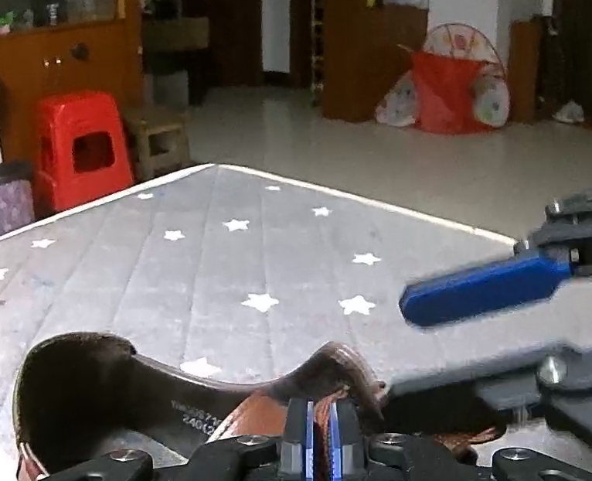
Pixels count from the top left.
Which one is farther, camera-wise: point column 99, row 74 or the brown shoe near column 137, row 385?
Point column 99, row 74, it's more distant.
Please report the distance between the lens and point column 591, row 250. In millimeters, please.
181 mm, roughly.
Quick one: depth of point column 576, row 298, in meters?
It's 0.42 m away.
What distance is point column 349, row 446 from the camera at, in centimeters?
It's roughly 11 cm from the lens.
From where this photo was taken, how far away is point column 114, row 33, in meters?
The camera is 2.51 m from point column 114, row 33.
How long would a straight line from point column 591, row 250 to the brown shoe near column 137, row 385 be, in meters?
Estimated: 0.18 m.
